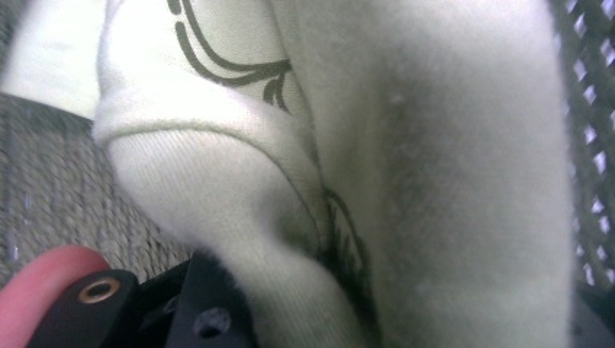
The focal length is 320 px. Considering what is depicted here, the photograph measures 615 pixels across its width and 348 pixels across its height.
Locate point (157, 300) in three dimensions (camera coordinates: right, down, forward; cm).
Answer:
(-3.4, 2.8, 7.0)

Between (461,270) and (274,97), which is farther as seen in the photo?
(274,97)

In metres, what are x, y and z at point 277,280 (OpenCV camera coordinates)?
(-0.006, 0.020, 0.060)

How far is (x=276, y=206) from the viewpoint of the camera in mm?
68

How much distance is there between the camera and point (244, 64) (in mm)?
77

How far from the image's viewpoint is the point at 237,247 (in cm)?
6.2

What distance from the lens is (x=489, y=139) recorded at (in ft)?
0.157

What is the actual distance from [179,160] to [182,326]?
0.031 m

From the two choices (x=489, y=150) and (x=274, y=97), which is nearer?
(x=489, y=150)

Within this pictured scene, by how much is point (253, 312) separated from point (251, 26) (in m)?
0.065

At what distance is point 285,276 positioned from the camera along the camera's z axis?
0.061 metres

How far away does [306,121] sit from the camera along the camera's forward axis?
0.250 ft

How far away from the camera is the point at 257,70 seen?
0.077m

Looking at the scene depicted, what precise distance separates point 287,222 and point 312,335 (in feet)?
0.076

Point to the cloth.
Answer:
(435, 158)

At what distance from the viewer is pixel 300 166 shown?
72 millimetres
